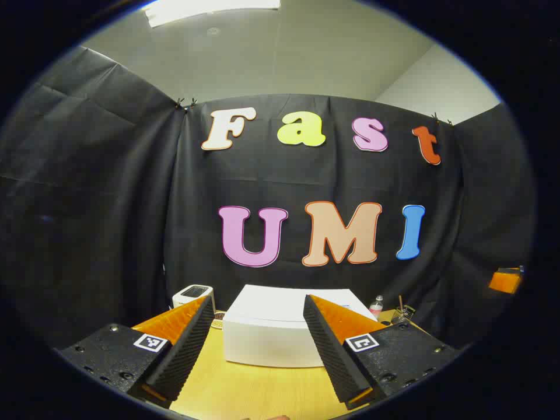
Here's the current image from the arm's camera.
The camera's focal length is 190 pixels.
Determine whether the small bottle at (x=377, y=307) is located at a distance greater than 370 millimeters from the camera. yes
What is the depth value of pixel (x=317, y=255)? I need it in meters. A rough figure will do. Looks like 0.72 meters.
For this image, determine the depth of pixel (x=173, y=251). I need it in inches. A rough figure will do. 31 inches or so.
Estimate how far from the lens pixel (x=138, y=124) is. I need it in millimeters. Somewhere near 594 millimeters.
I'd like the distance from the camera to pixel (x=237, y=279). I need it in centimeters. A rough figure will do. Pixel (x=237, y=279) sits about 78 centimeters away.
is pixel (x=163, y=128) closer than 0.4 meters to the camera no
